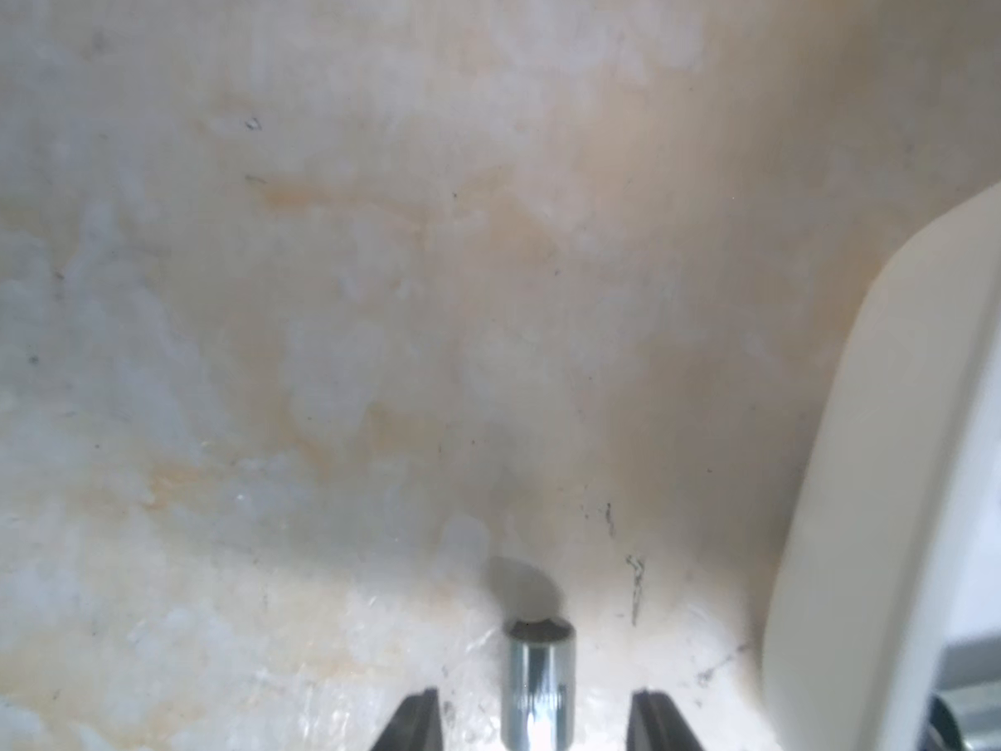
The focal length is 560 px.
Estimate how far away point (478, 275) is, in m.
0.138
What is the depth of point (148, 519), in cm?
13.8
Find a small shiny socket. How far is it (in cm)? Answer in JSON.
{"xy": [539, 699], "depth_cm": 12.6}
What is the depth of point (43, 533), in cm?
13.8
